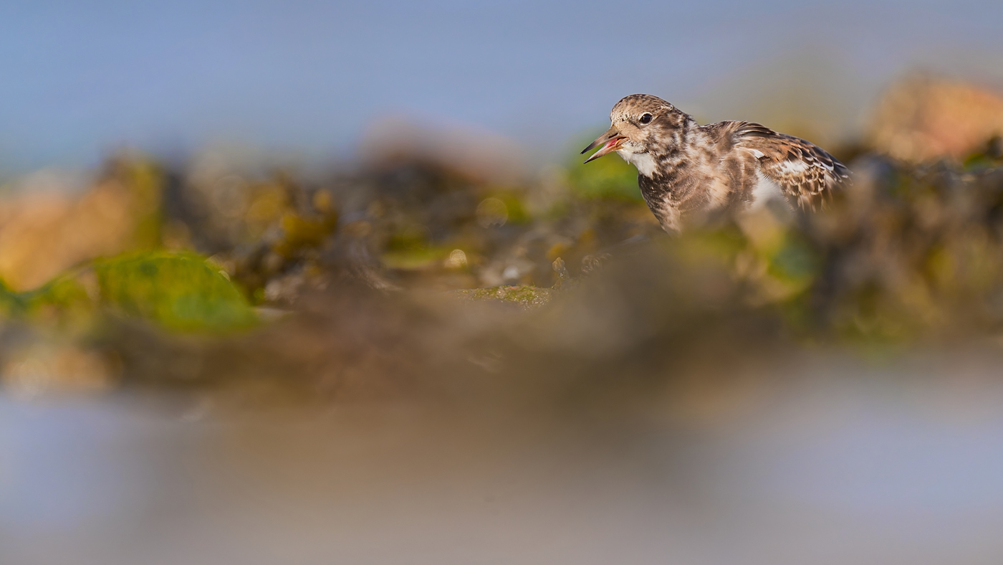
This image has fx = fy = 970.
Check whether the width of the bird at <714, 163> is under 3 in.
(A) Yes (B) No
B
please estimate depth for the bird at <714, 163>
(A) 20.4 in (B) 29.9 in
B
